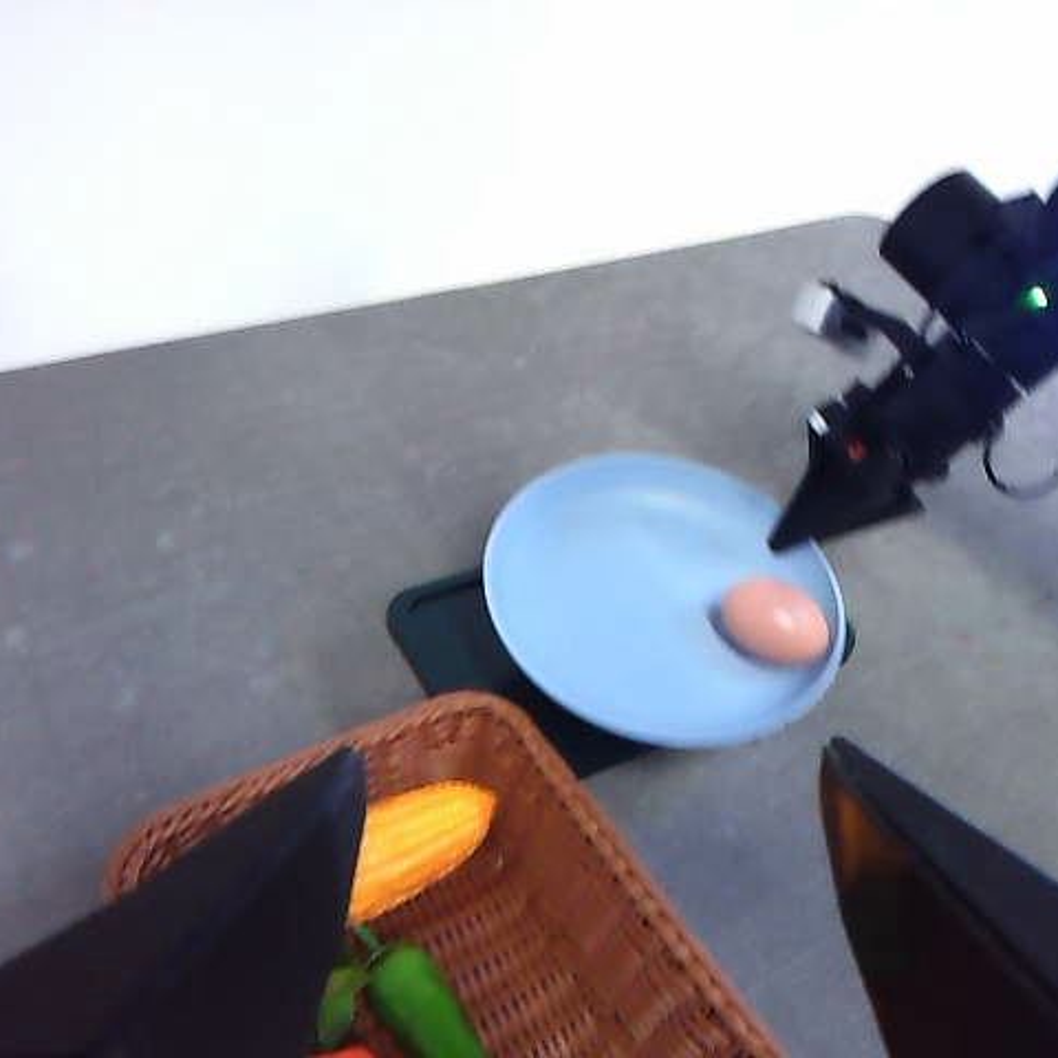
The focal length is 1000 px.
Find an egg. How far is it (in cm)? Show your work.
Position in the image: (772, 618)
Opposite edges: (721, 621), (827, 621)
Size in the image = 827 − 721 = 106 px
Physical size ≈ 6.3 cm
Distance from the camera = focal length × physical size / size in the image = 1000 × 6.3 / 106 = 59.4 cm
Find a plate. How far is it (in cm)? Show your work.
Position in the image: (616, 552)
Opposite edges: (486, 556), (843, 645)
Size in the image = √((843 − 486)² + (645 − 556)²) = 368 px
Physical size ≈ 22.1 cm
Distance from the camera = focal length × physical size / size in the image = 1000 × 22.1 / 368 = 60.1 cm
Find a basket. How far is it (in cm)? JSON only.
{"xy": [567, 953], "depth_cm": 46.2}
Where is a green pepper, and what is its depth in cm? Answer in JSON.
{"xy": [411, 992], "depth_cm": 41.0}
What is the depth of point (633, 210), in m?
1.001
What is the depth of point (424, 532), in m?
0.682
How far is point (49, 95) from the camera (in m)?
0.656
